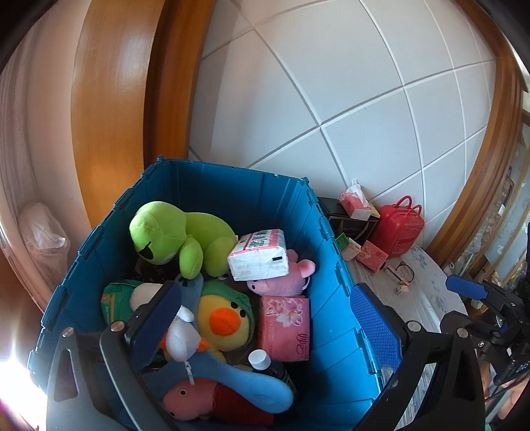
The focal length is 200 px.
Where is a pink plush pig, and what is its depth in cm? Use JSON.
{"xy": [290, 284], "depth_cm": 34.3}
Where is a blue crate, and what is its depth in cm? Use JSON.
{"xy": [343, 373], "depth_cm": 20.9}
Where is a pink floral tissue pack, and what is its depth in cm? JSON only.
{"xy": [284, 318], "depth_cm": 31.3}
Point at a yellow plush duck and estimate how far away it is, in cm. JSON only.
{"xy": [225, 316], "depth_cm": 27.7}
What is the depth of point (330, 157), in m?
0.72
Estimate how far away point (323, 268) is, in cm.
34.1
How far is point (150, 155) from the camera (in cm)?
54.5
